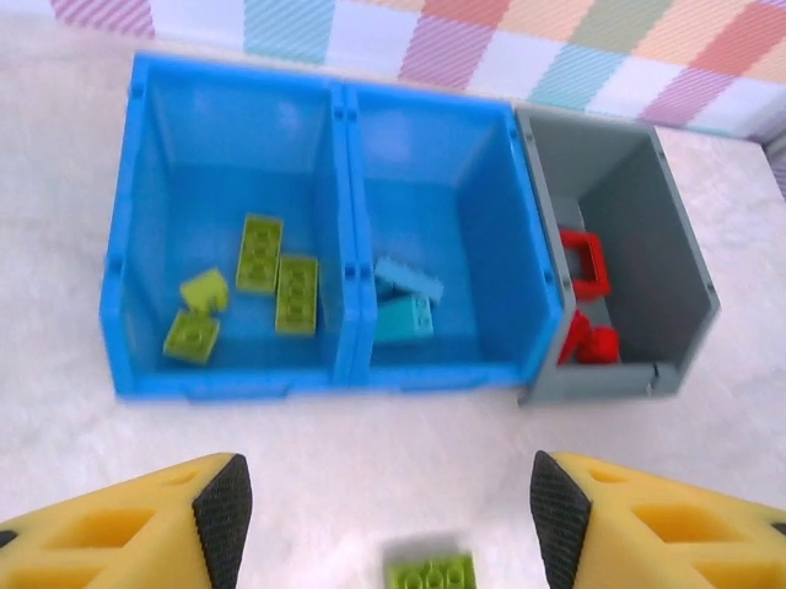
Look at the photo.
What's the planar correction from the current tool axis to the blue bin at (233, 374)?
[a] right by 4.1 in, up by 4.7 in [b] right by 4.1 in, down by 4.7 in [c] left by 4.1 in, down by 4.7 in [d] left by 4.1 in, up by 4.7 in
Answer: c
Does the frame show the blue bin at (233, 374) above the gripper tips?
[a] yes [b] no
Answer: a
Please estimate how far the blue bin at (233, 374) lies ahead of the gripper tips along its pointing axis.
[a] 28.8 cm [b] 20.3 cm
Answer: b
